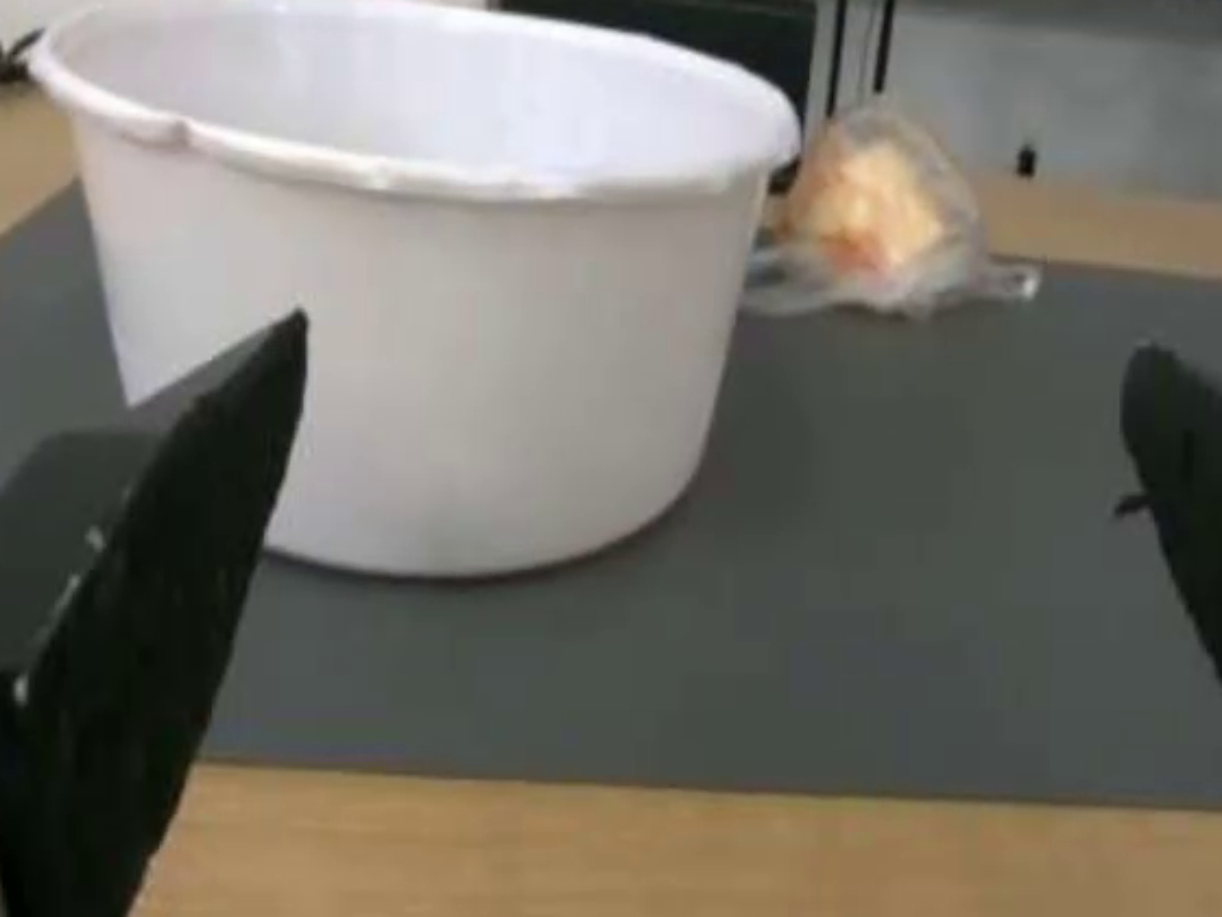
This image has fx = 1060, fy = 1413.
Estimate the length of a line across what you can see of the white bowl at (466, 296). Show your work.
Real size ≈ 17.4 cm
Edges: (98, 250), (730, 329)
Size in pixels = √((730 - 98)² + (329 - 250)²) = 637 px
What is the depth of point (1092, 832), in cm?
24.3
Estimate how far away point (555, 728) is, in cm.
25.1
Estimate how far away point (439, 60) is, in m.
0.439
